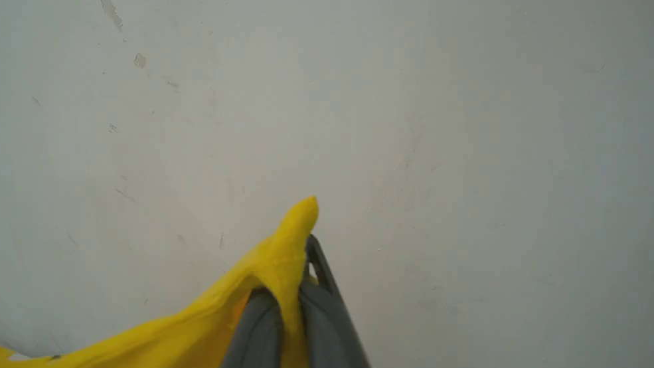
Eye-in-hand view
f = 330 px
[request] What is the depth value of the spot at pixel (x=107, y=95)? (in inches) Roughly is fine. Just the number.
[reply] 17
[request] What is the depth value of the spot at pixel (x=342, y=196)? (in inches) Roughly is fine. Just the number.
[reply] 17
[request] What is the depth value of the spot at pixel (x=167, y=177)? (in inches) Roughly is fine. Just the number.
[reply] 17
